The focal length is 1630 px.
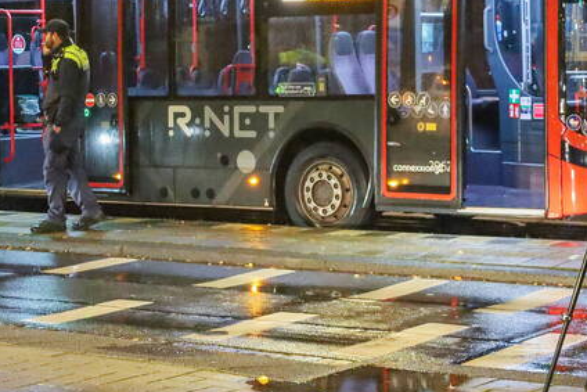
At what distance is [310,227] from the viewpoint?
1652 cm

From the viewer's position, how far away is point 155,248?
15.2 m

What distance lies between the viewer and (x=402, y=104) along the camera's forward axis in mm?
15858

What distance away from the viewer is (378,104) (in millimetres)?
16017

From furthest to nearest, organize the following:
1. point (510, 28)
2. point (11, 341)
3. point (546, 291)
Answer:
1. point (510, 28)
2. point (546, 291)
3. point (11, 341)

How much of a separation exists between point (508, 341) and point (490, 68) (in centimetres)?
557

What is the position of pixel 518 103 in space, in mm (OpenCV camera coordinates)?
(2117, -872, 15252)

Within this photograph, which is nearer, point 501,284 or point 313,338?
point 313,338

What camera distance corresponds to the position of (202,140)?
1742 centimetres

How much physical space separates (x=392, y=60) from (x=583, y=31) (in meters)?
2.02

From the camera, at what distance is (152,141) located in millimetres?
17788

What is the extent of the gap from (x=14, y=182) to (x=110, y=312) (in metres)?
7.83

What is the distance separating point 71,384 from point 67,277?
505 centimetres

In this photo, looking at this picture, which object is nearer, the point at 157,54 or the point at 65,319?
the point at 65,319

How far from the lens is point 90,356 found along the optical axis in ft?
32.0

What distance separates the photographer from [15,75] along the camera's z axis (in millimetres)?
19323

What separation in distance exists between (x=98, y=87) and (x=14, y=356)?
868 cm

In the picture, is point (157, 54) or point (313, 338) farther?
point (157, 54)

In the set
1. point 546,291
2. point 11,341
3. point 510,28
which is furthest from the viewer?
point 510,28

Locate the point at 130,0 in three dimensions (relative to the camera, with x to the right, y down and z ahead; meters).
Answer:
(-1.79, -2.14, 17.94)

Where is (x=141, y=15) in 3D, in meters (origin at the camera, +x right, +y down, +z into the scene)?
(-1.65, -1.97, 17.85)

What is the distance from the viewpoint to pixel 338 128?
16420 mm

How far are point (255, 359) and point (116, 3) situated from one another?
900 centimetres
